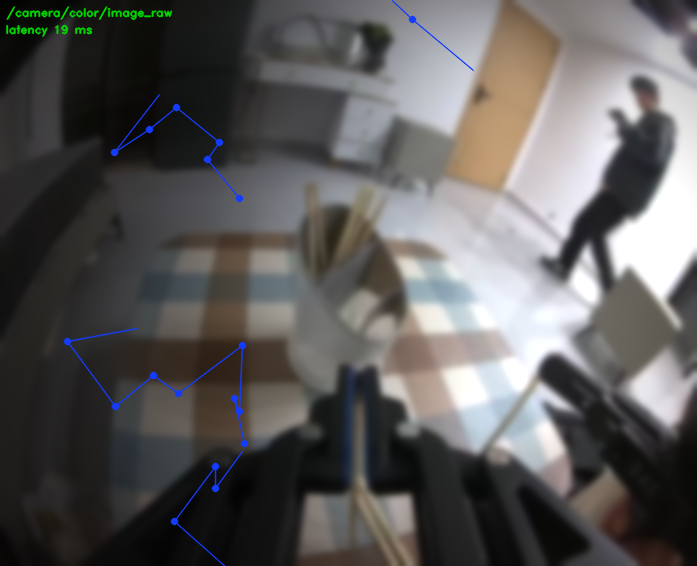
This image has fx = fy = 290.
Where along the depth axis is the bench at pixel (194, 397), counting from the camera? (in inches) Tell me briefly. It's about 10.4 inches away.
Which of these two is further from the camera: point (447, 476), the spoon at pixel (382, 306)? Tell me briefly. The spoon at pixel (382, 306) is more distant.
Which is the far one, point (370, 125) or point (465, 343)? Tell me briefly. Point (370, 125) is further away.
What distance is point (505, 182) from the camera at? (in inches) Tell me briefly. About 112.0 inches from the camera.
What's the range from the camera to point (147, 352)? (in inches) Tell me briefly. Roughly 11.2 inches.
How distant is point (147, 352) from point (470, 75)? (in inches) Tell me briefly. Approximately 113.5 inches.
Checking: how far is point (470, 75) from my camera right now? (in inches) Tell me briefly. I'd estimate 75.4 inches.
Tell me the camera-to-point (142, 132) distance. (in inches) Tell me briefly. Point (142, 132) sits about 51.4 inches away.
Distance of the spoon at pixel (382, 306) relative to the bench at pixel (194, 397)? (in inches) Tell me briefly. Straight line: 9.0 inches.
